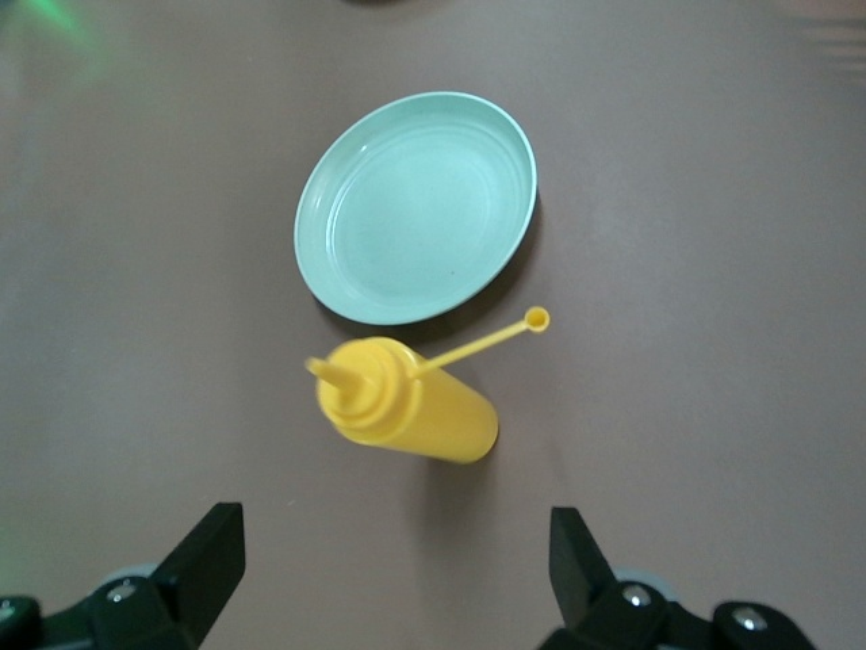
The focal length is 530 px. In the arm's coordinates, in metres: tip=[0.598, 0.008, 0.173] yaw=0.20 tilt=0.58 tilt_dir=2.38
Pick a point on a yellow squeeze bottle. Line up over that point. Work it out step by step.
Yellow squeeze bottle: at (407, 409)
Spot straight below the gripper: (519, 516)
Error right in the image ~ -0.016 m
Error up in the image ~ 0.043 m
Image right, in the arm's axes = (cos(yaw), sin(yaw)) = (cos(0.20), sin(0.20)) = (0.980, 0.199)
Image up, in the arm's axes = (-sin(yaw), cos(yaw)) = (-0.199, 0.980)
Move = error right * image right + error up * image up = -0.016 * (0.980, 0.199) + 0.043 * (-0.199, 0.980) = (-0.024, 0.039) m
Target = tip + move = (0.598, 0.008) + (-0.024, 0.039) = (0.574, 0.047) m
Length of the move = sqrt((-0.024)**2 + 0.039**2) = 0.046 m
Lined up already (within 0.02 m)? 0.046 >= 0.02, so no
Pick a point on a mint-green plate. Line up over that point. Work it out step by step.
Mint-green plate: at (416, 205)
Spot straight below the gripper: (519, 516)
Error right in the image ~ -0.065 m
Error up in the image ~ 0.233 m
Image right, in the arm's axes = (cos(yaw), sin(yaw)) = (cos(0.20), sin(0.20)) = (0.980, 0.199)
Image up, in the arm's axes = (-sin(yaw), cos(yaw)) = (-0.199, 0.980)
Move = error right * image right + error up * image up = -0.065 * (0.980, 0.199) + 0.233 * (-0.199, 0.980) = (-0.110, 0.215) m
Target = tip + move = (0.598, 0.008) + (-0.110, 0.215) = (0.488, 0.223) m
Length of the move = sqrt((-0.110)**2 + 0.215**2) = 0.242 m
Lined up already (within 0.02 m)? 0.242 >= 0.02, so no
